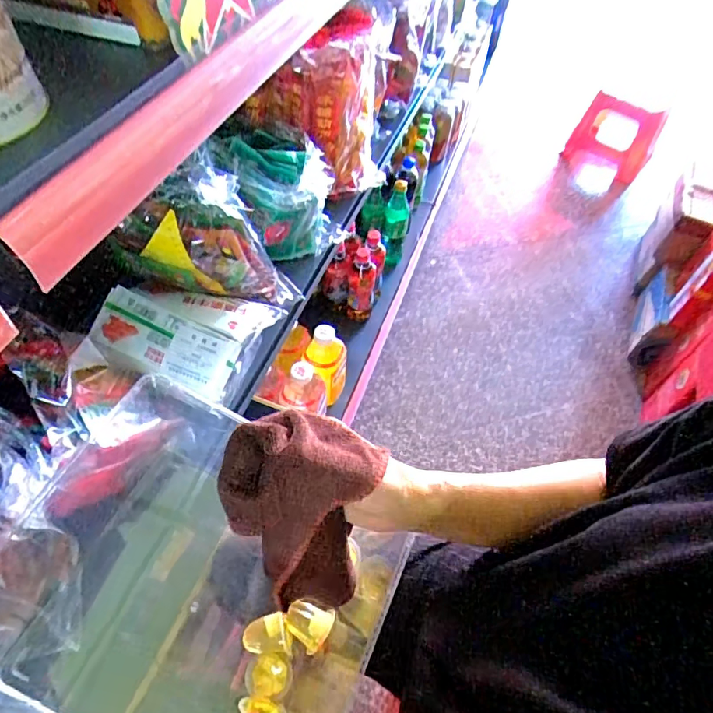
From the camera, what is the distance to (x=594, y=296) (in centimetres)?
167.3

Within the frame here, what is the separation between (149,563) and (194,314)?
0.30 meters

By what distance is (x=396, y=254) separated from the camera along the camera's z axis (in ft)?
4.74

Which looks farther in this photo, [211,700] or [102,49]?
[211,700]

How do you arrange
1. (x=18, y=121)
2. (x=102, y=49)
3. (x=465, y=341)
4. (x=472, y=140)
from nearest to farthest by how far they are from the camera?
(x=18, y=121), (x=102, y=49), (x=465, y=341), (x=472, y=140)

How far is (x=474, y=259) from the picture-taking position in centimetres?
169.2

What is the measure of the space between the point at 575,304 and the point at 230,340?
1.35 metres

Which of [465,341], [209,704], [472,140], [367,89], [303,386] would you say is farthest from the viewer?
[472,140]

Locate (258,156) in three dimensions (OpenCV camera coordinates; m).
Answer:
(-0.144, -0.292, 0.728)

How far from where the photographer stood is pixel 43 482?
44.6 centimetres

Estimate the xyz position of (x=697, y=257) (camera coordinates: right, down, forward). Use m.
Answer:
(1.073, -0.313, 1.567)

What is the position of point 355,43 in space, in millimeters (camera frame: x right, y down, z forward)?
(-2, -447, 710)

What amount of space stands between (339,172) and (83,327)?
49.3cm

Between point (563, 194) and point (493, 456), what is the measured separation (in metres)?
1.39

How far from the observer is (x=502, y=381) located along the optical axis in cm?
140.1

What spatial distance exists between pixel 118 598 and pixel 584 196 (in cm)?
222.3

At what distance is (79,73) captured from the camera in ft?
1.34

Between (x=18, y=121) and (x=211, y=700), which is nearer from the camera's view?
(x=18, y=121)

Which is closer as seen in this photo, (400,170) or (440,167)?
(400,170)

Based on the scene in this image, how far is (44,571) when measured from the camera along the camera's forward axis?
1.631 ft

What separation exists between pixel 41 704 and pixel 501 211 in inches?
72.87

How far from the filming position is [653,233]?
1.89m

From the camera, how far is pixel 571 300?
1.65m
